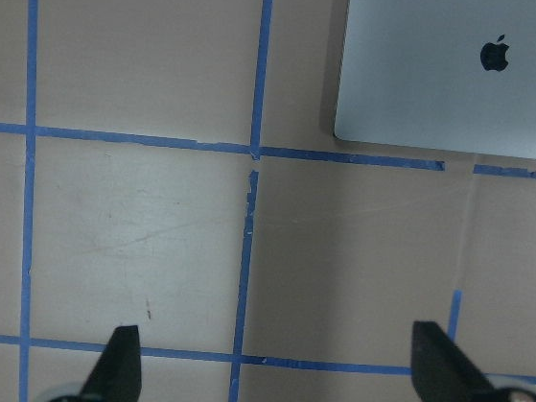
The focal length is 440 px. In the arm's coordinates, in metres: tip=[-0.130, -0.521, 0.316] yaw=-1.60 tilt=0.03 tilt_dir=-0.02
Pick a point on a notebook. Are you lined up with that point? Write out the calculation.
Notebook: at (436, 47)
Spot straight below the gripper: (252, 201)
Gap right in the image ≈ 0.192 m
Gap up in the image ≈ 0.156 m
Image right, in the arm's axes = (cos(yaw), sin(yaw)) = (cos(-1.60), sin(-1.60)) = (-0.029, -1.000)
Image up, in the arm's axes = (-sin(yaw), cos(yaw)) = (1.000, -0.029)
Move = gap right × image right + gap up × image up = 0.192 × (-0.029, -1.000) + 0.156 × (1.000, -0.029) = (0.150, -0.197) m
Target = tip + move = (-0.130, -0.521) + (0.150, -0.197) = (0.020, -0.718) m
Distance to move = √(0.150² + (-0.197)²) = 0.248 m
Lined up (within 0.02 m)? 0.248 ≥ 0.02, so no
